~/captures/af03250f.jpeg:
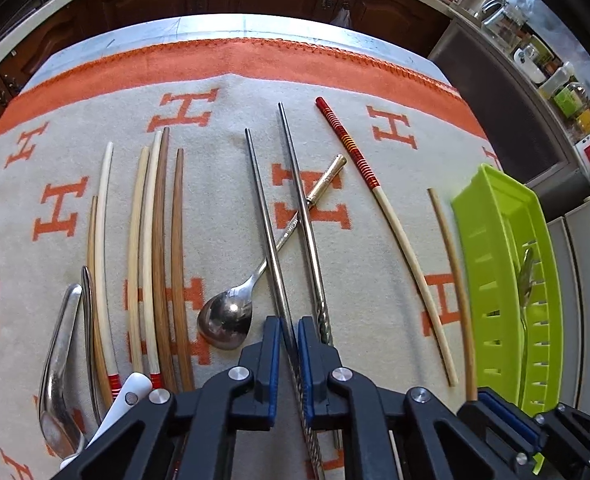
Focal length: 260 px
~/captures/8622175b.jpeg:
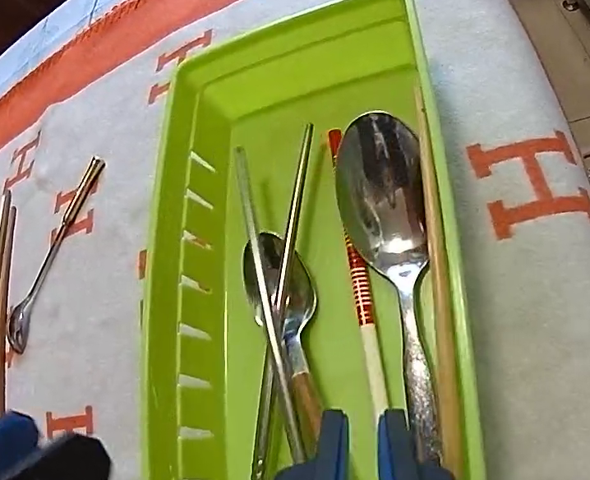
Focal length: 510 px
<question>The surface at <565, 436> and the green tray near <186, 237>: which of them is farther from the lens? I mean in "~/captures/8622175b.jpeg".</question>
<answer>the green tray near <186, 237></answer>
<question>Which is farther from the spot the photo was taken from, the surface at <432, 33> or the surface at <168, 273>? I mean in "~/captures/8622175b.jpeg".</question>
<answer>the surface at <432, 33></answer>
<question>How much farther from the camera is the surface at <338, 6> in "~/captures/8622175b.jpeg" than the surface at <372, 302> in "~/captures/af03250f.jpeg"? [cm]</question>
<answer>6 cm</answer>
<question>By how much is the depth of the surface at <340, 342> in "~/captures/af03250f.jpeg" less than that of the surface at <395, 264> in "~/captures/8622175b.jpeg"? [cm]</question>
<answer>5 cm</answer>
